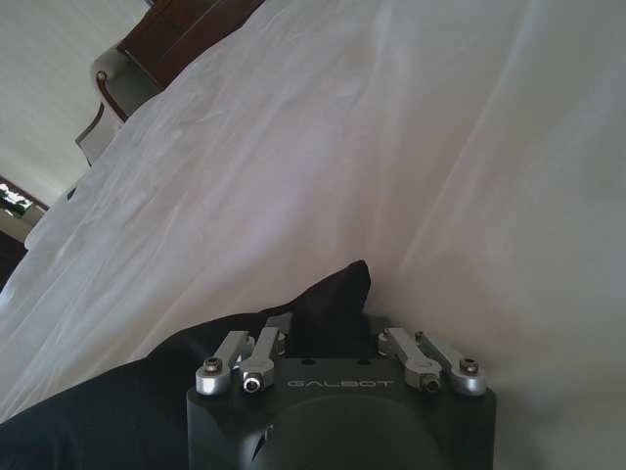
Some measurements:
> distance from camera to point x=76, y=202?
93.6 centimetres
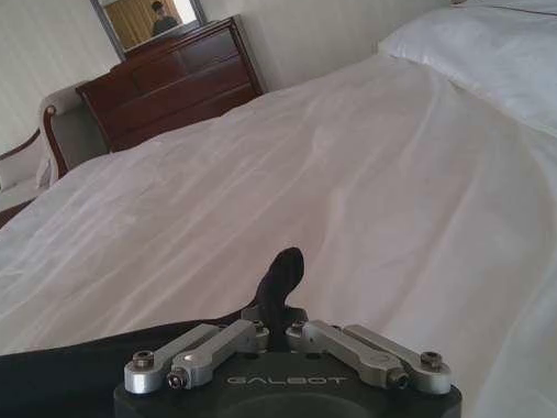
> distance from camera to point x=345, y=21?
312.7 centimetres
